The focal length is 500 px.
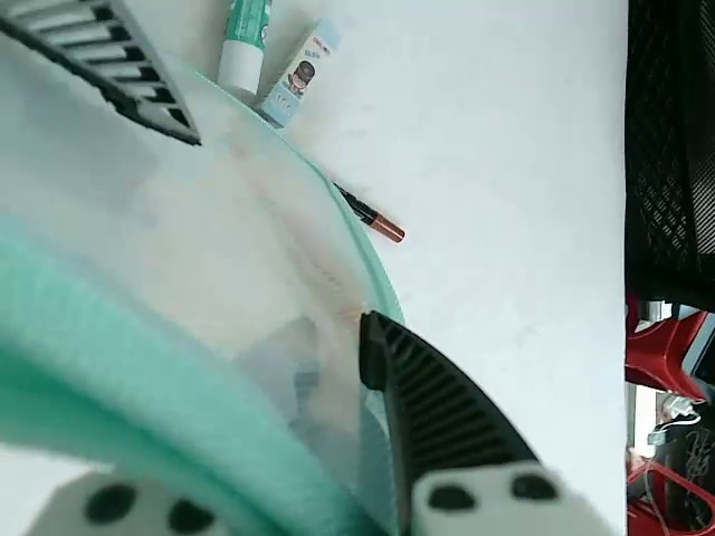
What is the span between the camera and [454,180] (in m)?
0.368

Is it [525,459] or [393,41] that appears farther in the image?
[393,41]

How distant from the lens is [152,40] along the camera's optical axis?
0.258 meters

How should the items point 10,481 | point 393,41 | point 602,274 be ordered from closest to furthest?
point 10,481, point 393,41, point 602,274

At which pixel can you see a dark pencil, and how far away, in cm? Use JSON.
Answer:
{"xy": [371, 218], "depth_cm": 32.9}

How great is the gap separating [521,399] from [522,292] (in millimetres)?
91

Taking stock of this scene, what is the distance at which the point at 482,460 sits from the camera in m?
0.087

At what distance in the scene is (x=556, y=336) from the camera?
1.450 ft

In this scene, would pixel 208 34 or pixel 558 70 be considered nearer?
pixel 208 34

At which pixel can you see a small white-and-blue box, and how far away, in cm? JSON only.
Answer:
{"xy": [299, 76], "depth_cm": 29.9}

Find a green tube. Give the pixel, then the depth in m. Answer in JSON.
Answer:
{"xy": [244, 27], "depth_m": 0.268}

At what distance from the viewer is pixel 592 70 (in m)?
0.435

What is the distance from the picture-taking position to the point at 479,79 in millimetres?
372

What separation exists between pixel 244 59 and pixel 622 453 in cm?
49.8

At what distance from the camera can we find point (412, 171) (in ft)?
1.145

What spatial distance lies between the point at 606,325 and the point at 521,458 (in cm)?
43.7

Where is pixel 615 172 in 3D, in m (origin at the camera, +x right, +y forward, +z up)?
(0.226, 0.464, 0.088)

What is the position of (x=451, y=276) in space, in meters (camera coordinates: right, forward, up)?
(0.062, 0.376, -0.006)

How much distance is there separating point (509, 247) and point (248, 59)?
241 mm

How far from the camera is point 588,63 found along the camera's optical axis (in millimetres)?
431
